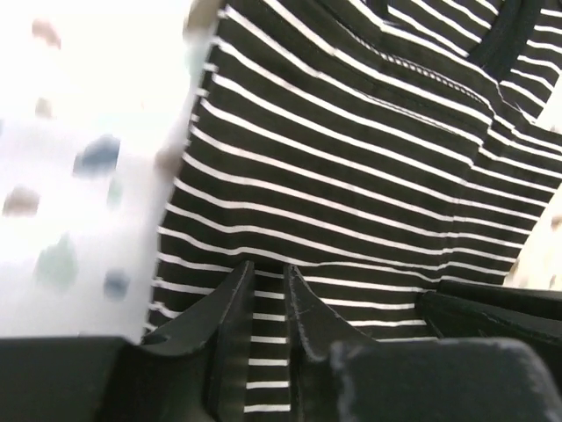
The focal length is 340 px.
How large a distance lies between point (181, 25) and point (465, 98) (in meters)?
0.142

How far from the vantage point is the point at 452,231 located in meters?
0.199

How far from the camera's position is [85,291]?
13.0cm

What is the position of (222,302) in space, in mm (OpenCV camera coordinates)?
(-19, 26, 99)

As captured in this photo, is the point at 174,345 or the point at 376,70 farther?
the point at 376,70

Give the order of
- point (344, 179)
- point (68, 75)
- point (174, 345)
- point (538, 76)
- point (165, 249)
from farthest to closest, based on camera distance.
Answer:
point (538, 76)
point (344, 179)
point (165, 249)
point (68, 75)
point (174, 345)

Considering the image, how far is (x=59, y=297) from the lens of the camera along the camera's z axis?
126 millimetres

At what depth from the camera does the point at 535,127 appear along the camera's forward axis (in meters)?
0.211

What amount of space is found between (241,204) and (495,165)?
16.0 centimetres

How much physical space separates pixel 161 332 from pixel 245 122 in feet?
0.282

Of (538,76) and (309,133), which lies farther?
(538,76)

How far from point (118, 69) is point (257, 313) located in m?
0.112

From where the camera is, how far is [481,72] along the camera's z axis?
181 mm

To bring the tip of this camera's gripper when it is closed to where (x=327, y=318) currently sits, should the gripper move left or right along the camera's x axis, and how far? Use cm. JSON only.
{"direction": "right", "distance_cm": 1.9}

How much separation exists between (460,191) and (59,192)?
0.632 feet

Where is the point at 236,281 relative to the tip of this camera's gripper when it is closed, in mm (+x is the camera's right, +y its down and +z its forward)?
(-10, 0, -27)

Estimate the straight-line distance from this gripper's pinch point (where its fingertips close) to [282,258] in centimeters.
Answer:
1.1

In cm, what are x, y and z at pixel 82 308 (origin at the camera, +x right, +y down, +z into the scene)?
(-7.8, 3.6, 13.1)

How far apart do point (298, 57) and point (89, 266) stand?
115 mm

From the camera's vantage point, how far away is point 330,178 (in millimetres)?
156

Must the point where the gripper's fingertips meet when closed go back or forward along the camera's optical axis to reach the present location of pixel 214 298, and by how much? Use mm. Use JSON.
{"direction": "back", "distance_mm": 46}

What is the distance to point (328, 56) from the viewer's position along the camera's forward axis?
0.141 metres

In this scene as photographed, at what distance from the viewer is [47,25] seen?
0.353ft

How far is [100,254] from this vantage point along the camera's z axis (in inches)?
5.08

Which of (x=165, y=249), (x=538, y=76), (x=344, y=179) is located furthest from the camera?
(x=538, y=76)

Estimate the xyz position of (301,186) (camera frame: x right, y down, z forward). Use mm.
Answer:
(7, -12, 151)

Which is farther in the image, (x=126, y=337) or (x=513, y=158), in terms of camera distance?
(x=513, y=158)
